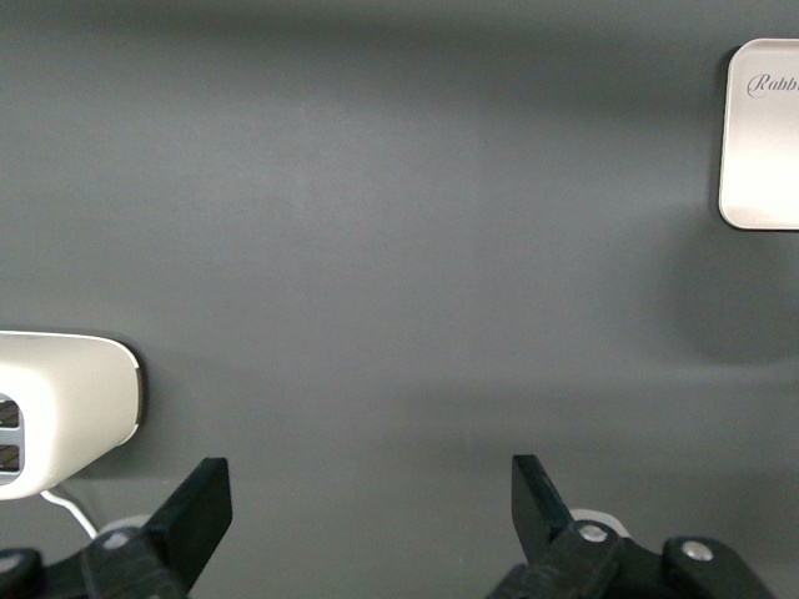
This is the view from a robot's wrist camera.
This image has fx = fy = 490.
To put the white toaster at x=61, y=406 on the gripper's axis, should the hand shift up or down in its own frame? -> down
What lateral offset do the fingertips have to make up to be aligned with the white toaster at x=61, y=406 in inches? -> 12.0 inches left
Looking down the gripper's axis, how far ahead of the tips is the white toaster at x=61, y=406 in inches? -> around 10.7 inches
